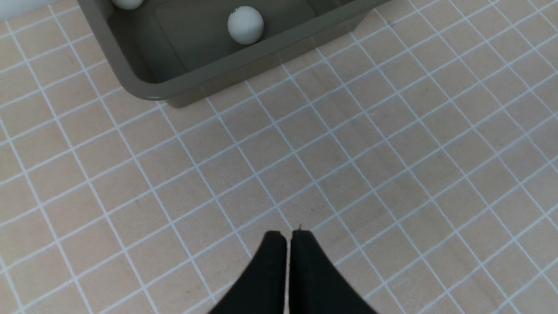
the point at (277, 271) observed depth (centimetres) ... 9.0
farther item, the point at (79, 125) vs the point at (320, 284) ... point at (79, 125)
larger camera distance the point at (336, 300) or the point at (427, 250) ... point at (427, 250)
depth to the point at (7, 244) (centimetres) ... 36.3
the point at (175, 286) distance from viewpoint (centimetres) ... 36.6
